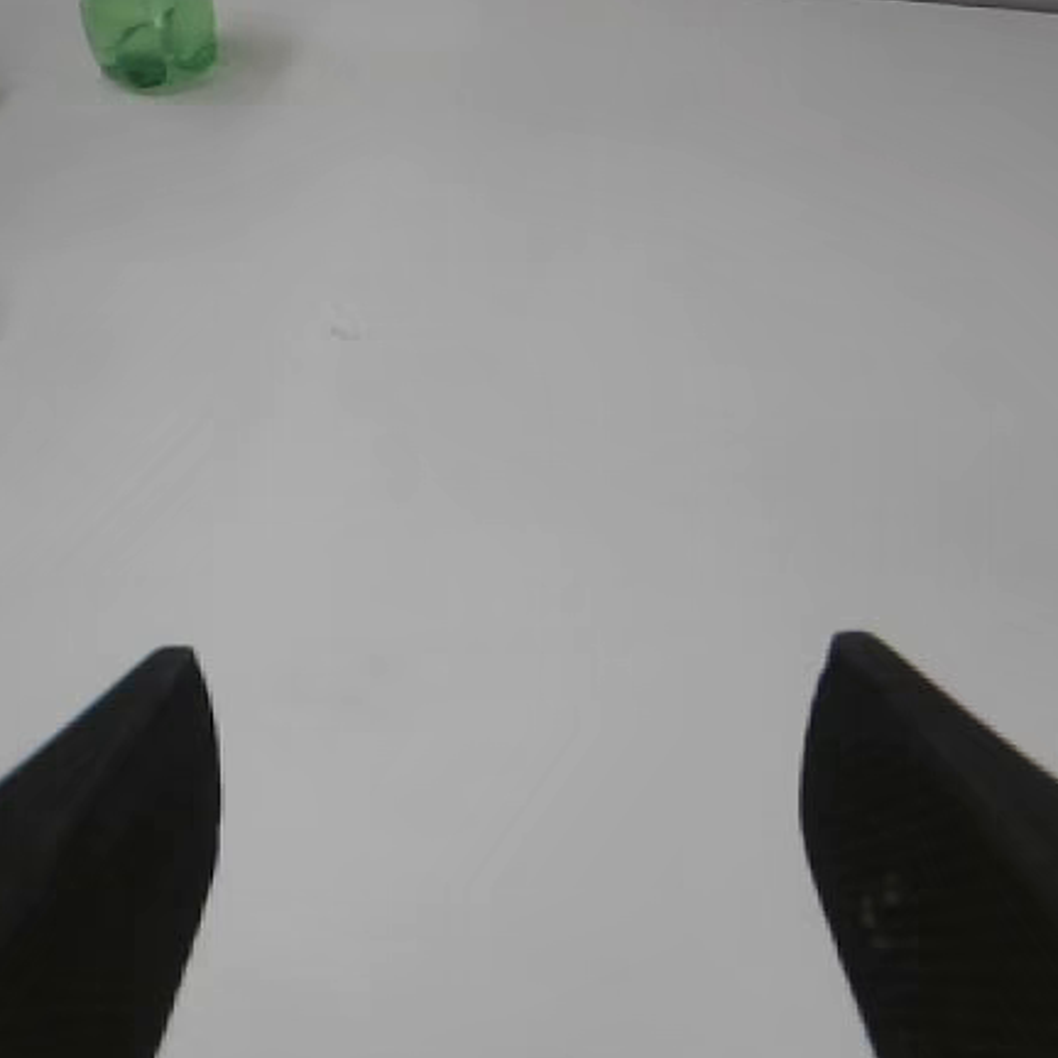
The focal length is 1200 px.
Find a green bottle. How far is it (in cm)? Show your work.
Pixel: (148, 11)
Edge pixels: (85, 23), (211, 7)
Size in the image = √((211 - 85)² + (23 - 7)²) = 127 px
Physical size ≈ 5.6 cm
Depth = focal length × physical size / size in the image = 1200 × 5.6 / 127 = 52.9 cm
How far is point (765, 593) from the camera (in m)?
0.391
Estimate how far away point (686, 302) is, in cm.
48.1
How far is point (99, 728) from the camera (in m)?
0.098
